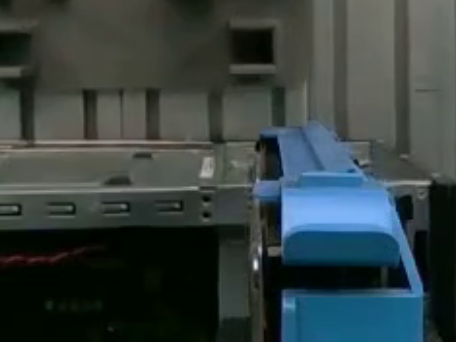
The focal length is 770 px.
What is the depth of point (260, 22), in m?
0.450
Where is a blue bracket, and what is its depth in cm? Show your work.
Location: (350, 341)
Edges: (283, 305), (422, 292)
Apparent size = √((422 − 283)² + (305 − 292)²) = 140 px
Actual size ≈ 2.0 cm
Distance = focal length × actual size / apparent size = 770 × 2.0 / 140 = 11.0 cm
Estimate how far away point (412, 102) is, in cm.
49.7
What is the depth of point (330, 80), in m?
0.495
